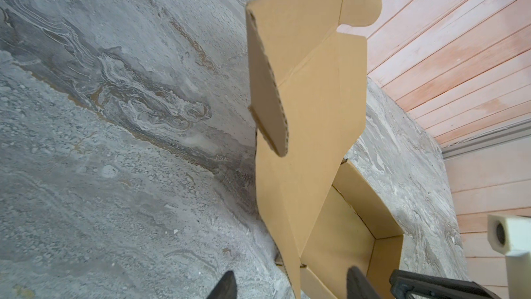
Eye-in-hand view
### how far do the fingers have to go forward to get to the box at (334, 228)
In cm, please. Answer in a sentence.
Projected onto the approach axis, the distance from the fingertips to the box at (334, 228) comes to 17.5 cm.

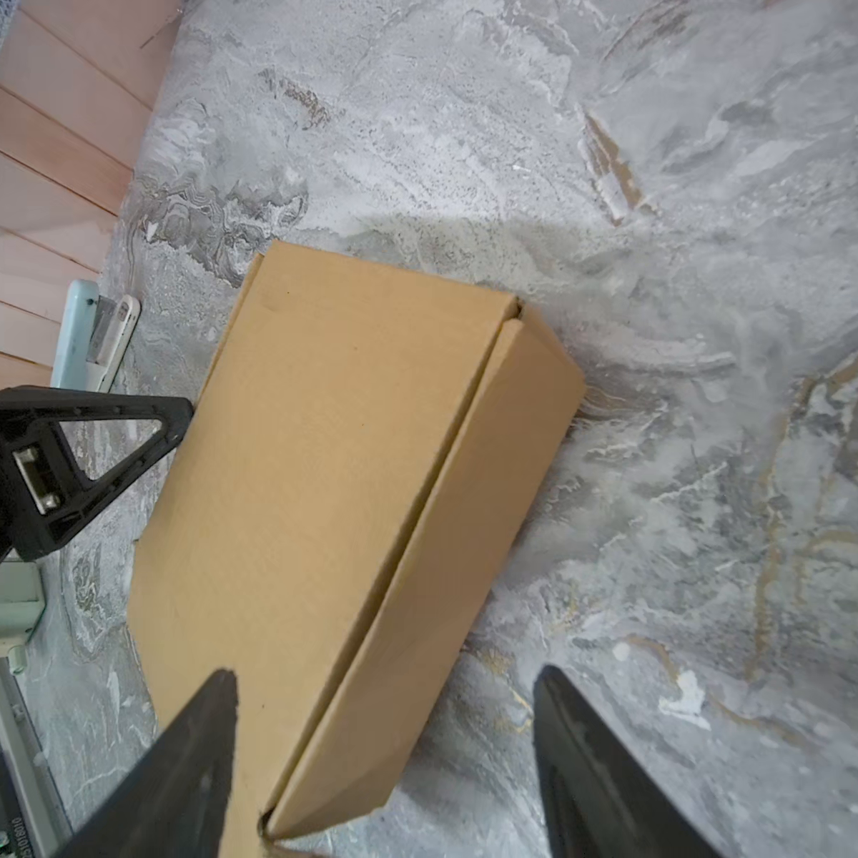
### how far do the fingers have to go forward to get to the box at (395, 388)
In cm, please. Answer in a sentence.
Projected onto the approach axis, the distance from the fingertips to the box at (395, 388) comes to 6.6 cm.

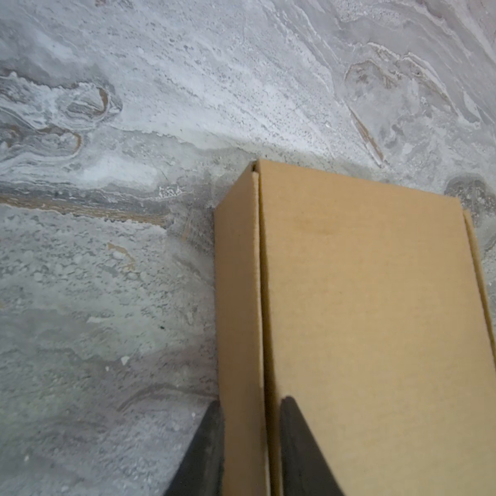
### how far do the fingers have to go forward to get to the box at (351, 305)
In cm, please. Answer in a sentence.
Projected onto the approach axis, the distance from the fingertips to the box at (351, 305) comes to 3.2 cm.

